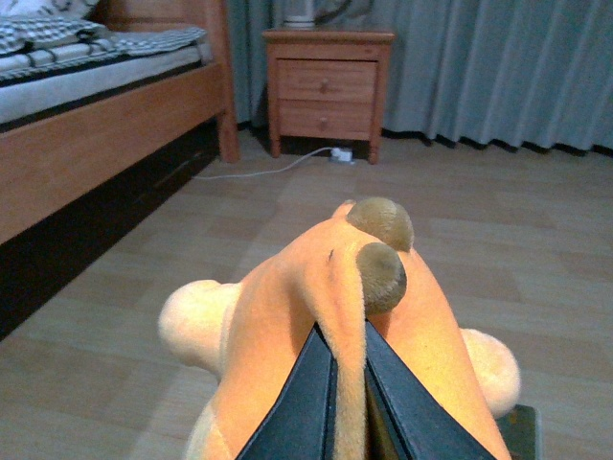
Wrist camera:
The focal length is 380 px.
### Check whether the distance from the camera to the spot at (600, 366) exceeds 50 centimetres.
yes

